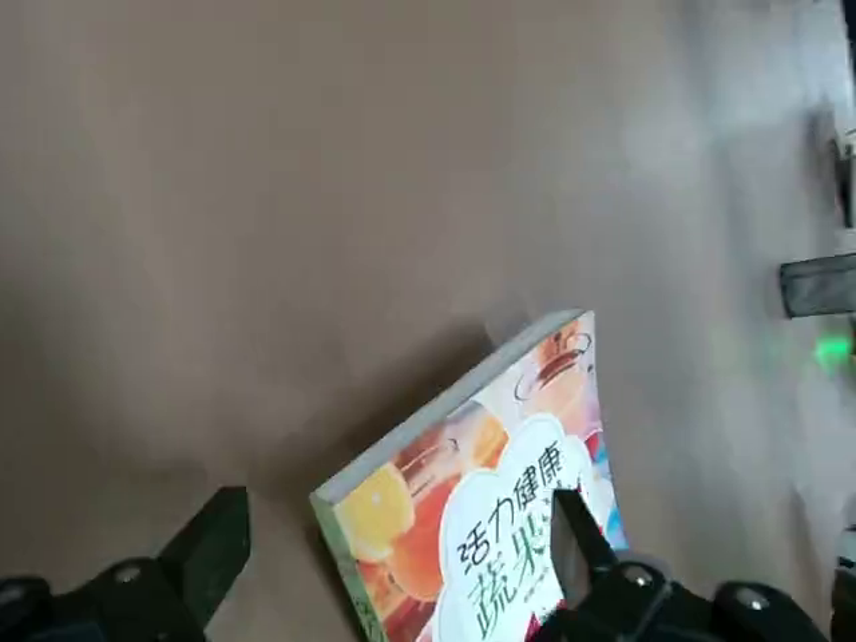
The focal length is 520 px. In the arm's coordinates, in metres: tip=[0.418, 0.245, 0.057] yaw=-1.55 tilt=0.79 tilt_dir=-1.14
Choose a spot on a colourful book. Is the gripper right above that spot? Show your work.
Colourful book: pixel (435, 520)
Spot straight below the gripper: (344, 485)
Offset right in the image: about 0.043 m
Offset up in the image: about -0.018 m
Image right, in the arm's axes = (cos(yaw), sin(yaw)) = (cos(-1.55), sin(-1.55)) = (0.021, -1.000)
Image up, in the arm's axes = (-sin(yaw), cos(yaw)) = (1.000, 0.021)
Move = offset right * image right + offset up * image up = 0.043 * (0.021, -1.000) + (-0.018) * (1.000, 0.021) = (-0.017, -0.043) m
Goal = tip + move = (0.418, 0.245) + (-0.017, -0.043) = (0.401, 0.202) m
Length of the move = sqrt((-0.017)^2 + (-0.043)^2) = 0.046 m
Lined up (within 0.02 m)? 0.046 >= 0.02, so no
